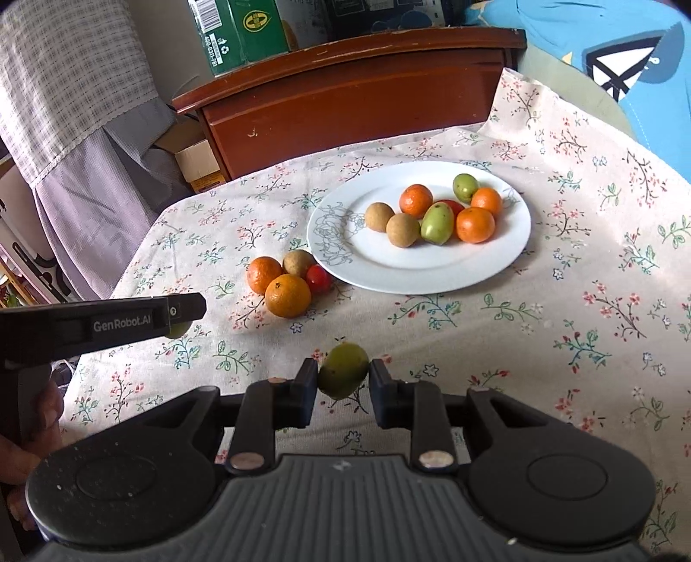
Guess how far the white plate at column 432, row 268 is from the lens. Measure in cm. -> approx. 24.1 cm
Distance from camera to the point at column 338, row 106 minus distance to the bench at column 562, row 368: what is it, in cm? -> approx. 22.7 cm
Determine whether the point at column 485, row 252 is positioned farther from the camera than the floral cloth at column 497, row 329. Write 1 for yes and 0 for no. -> 1
Find the distance between the point at column 490, row 82 and the camera. Measure in cm. -> approx. 34.5 cm
Is the point at column 359, row 426 at a shallower depth than the brown fruit at column 298, row 262? Write 1 for yes and 0 for no. -> 1
So how far away from us is the tomato at column 318, row 279 in this picture, in cm? -> approx. 25.0 cm
